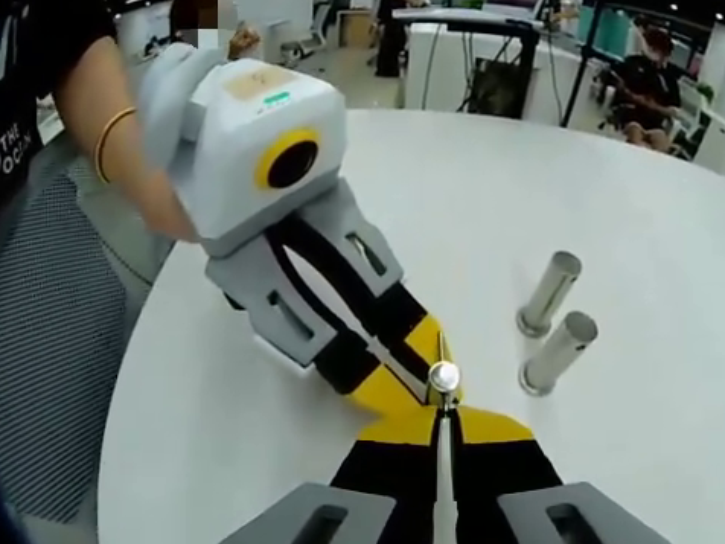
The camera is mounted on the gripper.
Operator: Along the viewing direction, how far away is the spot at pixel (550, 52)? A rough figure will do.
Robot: about 127 centimetres
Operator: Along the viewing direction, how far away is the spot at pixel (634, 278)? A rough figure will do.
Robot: about 22 centimetres
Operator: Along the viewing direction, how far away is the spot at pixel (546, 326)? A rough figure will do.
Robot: about 19 centimetres
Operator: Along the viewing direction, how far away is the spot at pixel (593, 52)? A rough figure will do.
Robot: about 102 centimetres
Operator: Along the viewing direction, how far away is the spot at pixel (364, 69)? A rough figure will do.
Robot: about 330 centimetres
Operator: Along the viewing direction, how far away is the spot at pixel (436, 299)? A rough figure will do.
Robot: about 22 centimetres
